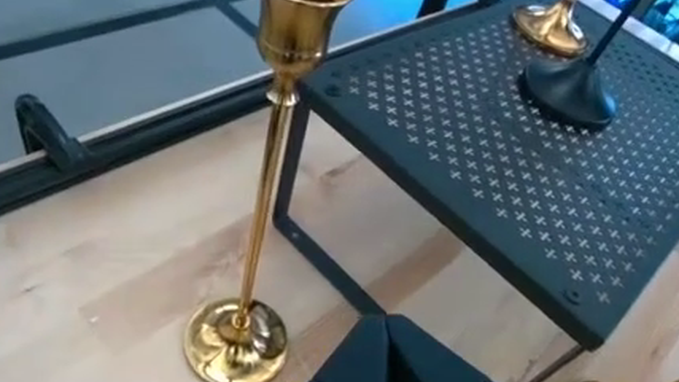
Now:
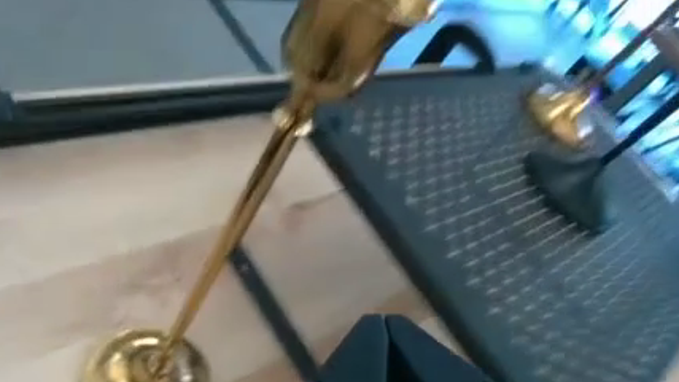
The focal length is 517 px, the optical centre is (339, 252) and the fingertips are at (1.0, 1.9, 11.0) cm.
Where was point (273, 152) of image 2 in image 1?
[275, 128]
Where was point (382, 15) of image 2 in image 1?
[318, 3]
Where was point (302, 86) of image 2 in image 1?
[281, 69]
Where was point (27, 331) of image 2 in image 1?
[135, 319]
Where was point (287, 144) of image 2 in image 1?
[283, 117]
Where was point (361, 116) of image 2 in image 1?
[357, 78]
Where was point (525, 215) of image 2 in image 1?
[525, 128]
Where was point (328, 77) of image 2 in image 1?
[295, 58]
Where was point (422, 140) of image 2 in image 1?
[417, 85]
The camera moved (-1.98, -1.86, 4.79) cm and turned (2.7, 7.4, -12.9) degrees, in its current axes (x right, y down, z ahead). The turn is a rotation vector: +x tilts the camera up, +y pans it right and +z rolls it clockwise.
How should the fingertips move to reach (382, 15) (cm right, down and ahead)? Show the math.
In image 1: (318, 3)
Lens distortion: small
With the camera's turn undone = (318, 3) rotated by (-2.7, -7.4, 12.9) degrees = (305, 25)
Shift in x = 305 - 382 = -77 px
Pixels from centre = 305 - 339 = -34 px
Depth = (focal length × move right - pixels from centre × move ahead) / shift = (517 × (-1.98) - (-34) × 4.79) / (-77) = (-1023.66 - (-162.86)) / (-77) = -860.8 / (-77) = 11.2 cm
Right of the camera = (x - centre x) × depth / focal length = (382 - 339) × 11.2 / 517 = 0.9 cm
Down from the camera = (y - centre y) × depth / focal length = (15 - 252) × 11.2 / 517 = -5.1 cm
Offset = (right, down, depth) - fingertips = (0.9, -5.1, 11.2) - (1.0, 1.9, 11.0) = (-0.1, -7.0, 0.2) cm
Between the fingers? no
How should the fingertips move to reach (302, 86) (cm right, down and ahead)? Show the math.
In image 1: (281, 69)
Lens distortion: small
With the camera's turn undone = (281, 69) rotated by (-2.7, -7.4, 12.9) degrees = (254, 77)
Shift in x = 254 - 302 = -48 px
Pixels from centre = 254 - 339 = -85 px
Depth = (focal length × move right - pixels from centre × move ahead) / shift = (517 × (-1.98) - (-85) × 4.79) / (-48) = (-1023.66 - (-407.15)) / (-48) = -616.51 / (-48) = 12.8 cm
Right of the camera = (x - centre x) × depth / focal length = (302 - 339) × 12.8 / 517 = -0.9 cm
Down from the camera = (y - centre y) × depth / focal length = (86 - 252) × 12.8 / 517 = -4.1 cm
Offset = (right, down, depth) - fingertips = (-0.9, -4.1, 12.8) - (1.0, 1.9, 11.0) = (-1.9, -6.0, 1.8) cm
Between the fingers? no
